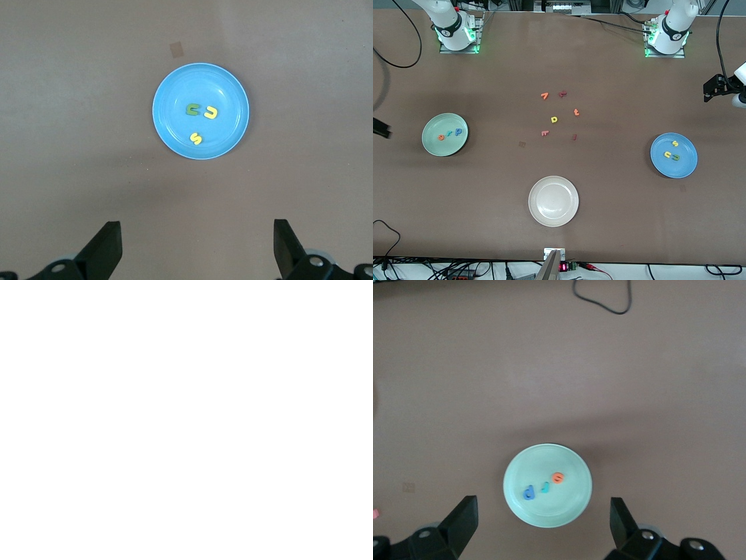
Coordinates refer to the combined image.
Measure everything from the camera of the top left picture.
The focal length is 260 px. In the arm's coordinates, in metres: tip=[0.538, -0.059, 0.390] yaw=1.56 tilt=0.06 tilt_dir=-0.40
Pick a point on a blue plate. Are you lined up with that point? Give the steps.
Blue plate: at (168, 92)
Spot straight below the gripper: (214, 132)
Gap right in the picture ≈ -0.094 m
Gap up in the picture ≈ 0.085 m
Picture right, in the arm's axes = (cos(yaw), sin(yaw)) = (cos(1.56), sin(1.56)) = (0.011, 1.000)
Picture up, in the arm's axes = (-sin(yaw), cos(yaw)) = (-1.000, 0.011)
Move = gap right × picture right + gap up × picture up = -0.094 × (0.011, 1.000) + 0.085 × (-1.000, 0.011) = (-0.086, -0.093) m
New position = tip + move = (0.538, -0.059) + (-0.086, -0.093) = (0.452, -0.152) m
Length of the move = √((-0.086)² + (-0.093)²) = 0.127 m
Lined up (within 0.02 m)? 0.127 ≥ 0.02, so no
